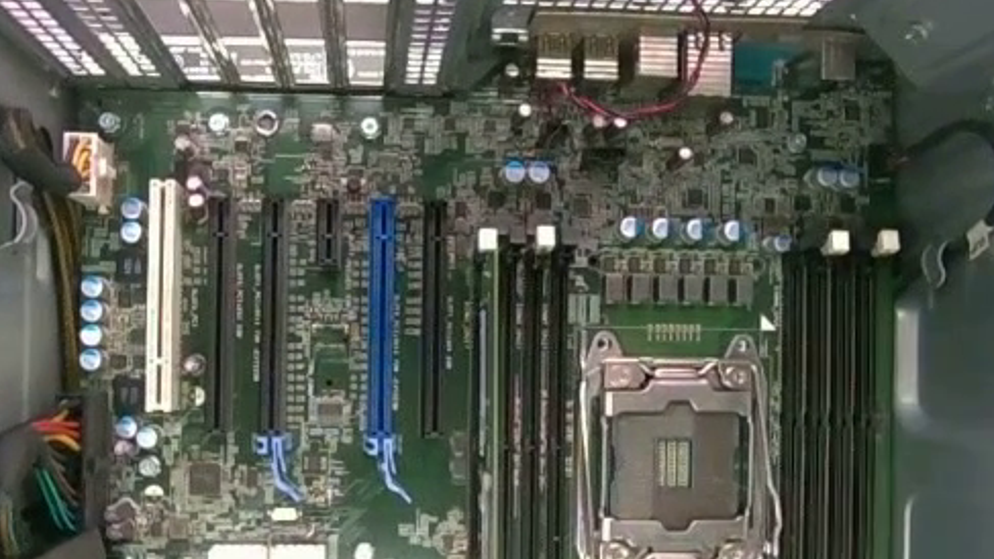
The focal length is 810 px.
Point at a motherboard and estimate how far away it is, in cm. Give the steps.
Pixel: (441, 360)
Opposite edges: (115, 410), (882, 410)
Size in the image = 882 - 115 = 767 px
Physical size ≈ 30.2 cm
Distance = focal length * physical size / size in the image = 810 * 30.2 / 767 = 31.9 cm
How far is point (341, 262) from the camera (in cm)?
31.2
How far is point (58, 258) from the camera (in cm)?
30.0
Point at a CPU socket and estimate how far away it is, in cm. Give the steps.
Pixel: (674, 458)
Opposite edges: (578, 463), (768, 460)
Size in the image = sqrt((768 - 578)^2 + (463 - 460)^2) = 190 px
Physical size ≈ 7.8 cm
Distance = focal length * physical size / size in the image = 810 * 7.8 / 190 = 33.3 cm
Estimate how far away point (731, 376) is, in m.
0.314
